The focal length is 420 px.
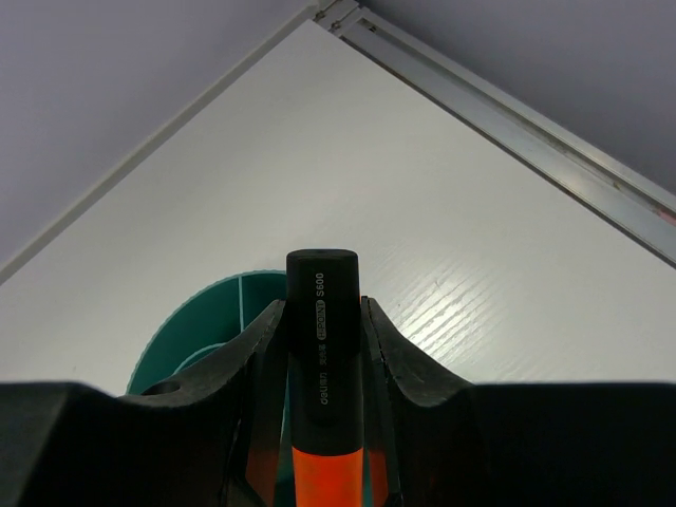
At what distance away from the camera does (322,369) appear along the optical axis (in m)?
0.137

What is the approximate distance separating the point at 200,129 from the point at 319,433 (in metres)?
0.366

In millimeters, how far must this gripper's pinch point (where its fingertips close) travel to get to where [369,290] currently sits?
156

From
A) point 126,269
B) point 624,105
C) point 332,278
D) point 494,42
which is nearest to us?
point 332,278

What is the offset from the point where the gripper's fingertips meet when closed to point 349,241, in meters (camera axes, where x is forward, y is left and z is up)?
(0.174, -0.012, 0.031)

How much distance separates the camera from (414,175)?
1.076 ft

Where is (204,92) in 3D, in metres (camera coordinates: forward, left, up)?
(0.456, 0.149, 0.180)

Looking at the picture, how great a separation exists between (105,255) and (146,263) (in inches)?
2.09

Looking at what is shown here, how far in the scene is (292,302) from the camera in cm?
13.8

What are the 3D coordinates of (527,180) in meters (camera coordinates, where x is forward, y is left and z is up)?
(0.298, -0.135, 0.055)

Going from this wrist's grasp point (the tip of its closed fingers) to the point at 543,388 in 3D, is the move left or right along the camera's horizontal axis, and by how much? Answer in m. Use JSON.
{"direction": "right", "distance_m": 0.022}

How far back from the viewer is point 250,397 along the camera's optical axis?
0.078 metres

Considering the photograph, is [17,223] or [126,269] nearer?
[126,269]

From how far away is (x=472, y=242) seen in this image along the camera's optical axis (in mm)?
293

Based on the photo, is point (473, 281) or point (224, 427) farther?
point (473, 281)

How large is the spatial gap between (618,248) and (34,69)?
476 millimetres

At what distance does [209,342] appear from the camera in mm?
236

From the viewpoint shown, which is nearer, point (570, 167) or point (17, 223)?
point (570, 167)

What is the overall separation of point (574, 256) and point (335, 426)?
0.208m

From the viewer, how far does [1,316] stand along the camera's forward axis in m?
0.403

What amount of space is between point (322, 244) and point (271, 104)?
0.552ft

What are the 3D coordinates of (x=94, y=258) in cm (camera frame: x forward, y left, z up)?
(39.6, 23.5, -0.2)

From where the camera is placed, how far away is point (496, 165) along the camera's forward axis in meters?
0.310

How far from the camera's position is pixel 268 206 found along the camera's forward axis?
358 mm

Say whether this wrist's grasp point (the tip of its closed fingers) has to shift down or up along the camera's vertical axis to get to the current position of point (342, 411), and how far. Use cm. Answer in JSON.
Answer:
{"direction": "down", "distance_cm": 3.3}

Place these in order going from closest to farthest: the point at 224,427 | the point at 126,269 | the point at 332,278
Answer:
the point at 224,427 → the point at 332,278 → the point at 126,269

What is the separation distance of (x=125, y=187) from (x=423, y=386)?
0.429 m
